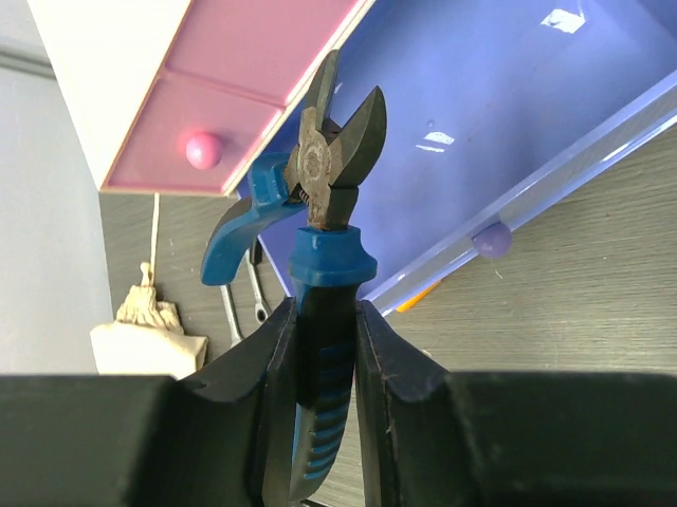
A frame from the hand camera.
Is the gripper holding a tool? Yes, it is.
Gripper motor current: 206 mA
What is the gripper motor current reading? 206 mA
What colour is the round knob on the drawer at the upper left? The knob is pink.
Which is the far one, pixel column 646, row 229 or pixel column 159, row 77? pixel column 646, row 229
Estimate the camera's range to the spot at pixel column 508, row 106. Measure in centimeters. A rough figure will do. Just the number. 23
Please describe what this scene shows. A dark gripper holds a pair of cutting pliers over a wooden surface. Behind the pliers are two small drawers with round knobs, and a drawstring pouch and some metal tools lie nearby.
